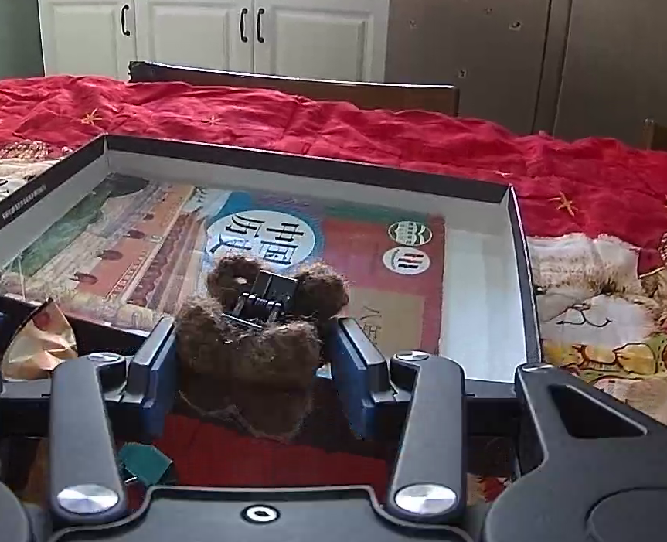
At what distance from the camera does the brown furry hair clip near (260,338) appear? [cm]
Maybe 13.0 centimetres.
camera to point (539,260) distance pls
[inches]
Around 15.0 inches.
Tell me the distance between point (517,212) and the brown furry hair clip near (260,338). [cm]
Best guess: 26.6 centimetres.
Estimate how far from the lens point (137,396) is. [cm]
Its depth is about 9.5 centimetres.
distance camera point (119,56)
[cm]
About 186.9 centimetres from the camera.
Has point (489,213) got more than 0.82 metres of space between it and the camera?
no
